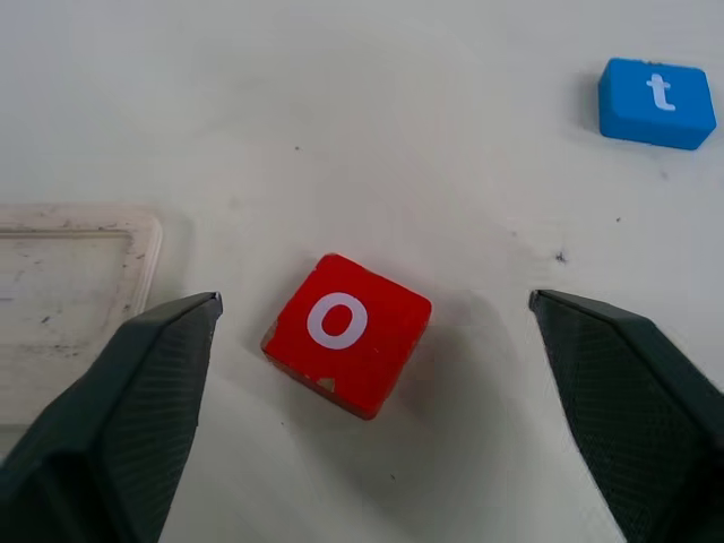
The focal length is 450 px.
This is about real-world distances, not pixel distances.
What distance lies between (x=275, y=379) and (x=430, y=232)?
0.066m

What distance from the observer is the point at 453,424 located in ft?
0.376

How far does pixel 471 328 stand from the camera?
0.128 m

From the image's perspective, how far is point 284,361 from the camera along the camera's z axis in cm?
11.3

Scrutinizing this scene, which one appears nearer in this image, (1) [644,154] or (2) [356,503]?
(2) [356,503]

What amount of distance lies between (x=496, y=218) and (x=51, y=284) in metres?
0.141

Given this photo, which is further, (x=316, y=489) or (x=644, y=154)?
(x=644, y=154)

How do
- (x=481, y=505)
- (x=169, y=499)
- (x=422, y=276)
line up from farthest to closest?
(x=422, y=276) → (x=481, y=505) → (x=169, y=499)

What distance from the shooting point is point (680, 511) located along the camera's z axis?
0.060 m

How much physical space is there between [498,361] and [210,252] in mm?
93

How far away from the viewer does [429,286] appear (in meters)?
0.135

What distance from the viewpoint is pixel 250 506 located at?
10.6 centimetres

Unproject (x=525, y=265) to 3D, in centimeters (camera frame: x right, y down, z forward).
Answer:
(5.2, -0.2, 13.8)

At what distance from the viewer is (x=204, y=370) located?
9.2 cm

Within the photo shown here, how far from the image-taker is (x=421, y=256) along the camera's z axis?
0.460ft

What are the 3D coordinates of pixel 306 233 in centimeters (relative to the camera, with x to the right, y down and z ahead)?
(-1.6, -1.3, 14.6)

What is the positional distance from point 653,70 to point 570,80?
1.09 inches

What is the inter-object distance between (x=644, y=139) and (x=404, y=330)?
119mm

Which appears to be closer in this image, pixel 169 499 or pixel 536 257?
pixel 169 499

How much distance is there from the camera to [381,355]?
4.44 inches

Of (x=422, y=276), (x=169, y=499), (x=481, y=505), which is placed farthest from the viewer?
(x=422, y=276)

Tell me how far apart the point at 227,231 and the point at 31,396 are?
0.071 m

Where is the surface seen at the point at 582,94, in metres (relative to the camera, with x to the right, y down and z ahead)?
(0.088, -0.069, 0.173)
